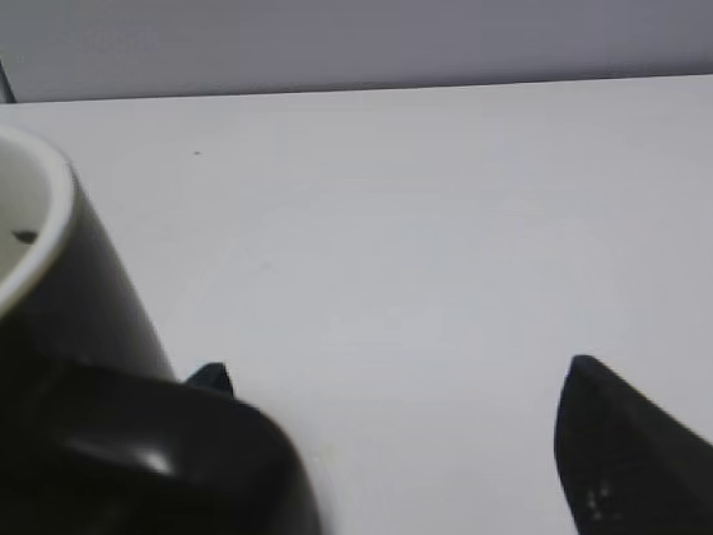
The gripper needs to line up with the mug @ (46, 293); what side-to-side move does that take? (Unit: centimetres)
4.2 centimetres to the left
